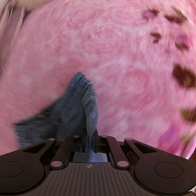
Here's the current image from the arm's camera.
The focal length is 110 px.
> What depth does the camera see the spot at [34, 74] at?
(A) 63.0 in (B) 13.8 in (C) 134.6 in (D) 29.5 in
(B)
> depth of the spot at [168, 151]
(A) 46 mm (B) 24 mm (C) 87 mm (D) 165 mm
(D)
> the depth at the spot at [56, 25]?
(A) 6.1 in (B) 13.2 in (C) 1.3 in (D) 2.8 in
(B)
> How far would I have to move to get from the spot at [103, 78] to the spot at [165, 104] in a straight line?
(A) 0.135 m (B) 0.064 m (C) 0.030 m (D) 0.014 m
(A)
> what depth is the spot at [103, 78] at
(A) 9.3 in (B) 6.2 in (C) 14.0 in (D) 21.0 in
(A)
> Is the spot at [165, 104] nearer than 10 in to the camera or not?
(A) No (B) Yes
(B)
